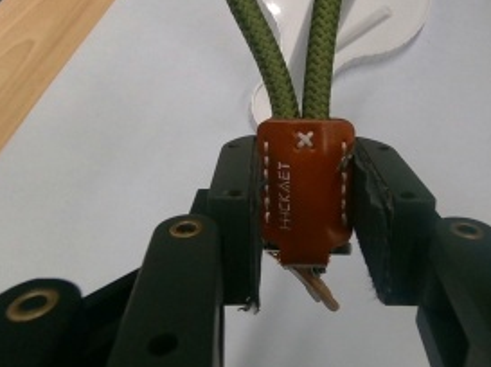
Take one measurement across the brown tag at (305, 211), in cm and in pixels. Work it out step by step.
Physical size ~ 3.8 cm
Endpoints: (305, 119), (305, 265)
Apparent size = 265 - 119 = 146 px
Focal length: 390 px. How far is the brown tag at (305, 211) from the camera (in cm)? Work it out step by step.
Distance from the camera = focal length * physical size / apparent size = 390 * 3.8 / 146 = 10.2 cm
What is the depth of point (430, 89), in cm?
34.7
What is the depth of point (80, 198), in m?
0.278
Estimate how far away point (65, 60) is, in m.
0.318
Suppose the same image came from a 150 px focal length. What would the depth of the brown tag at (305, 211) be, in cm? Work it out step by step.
Distance from the camera = focal length * physical size / apparent size = 150 * 3.8 / 146 = 3.9 cm
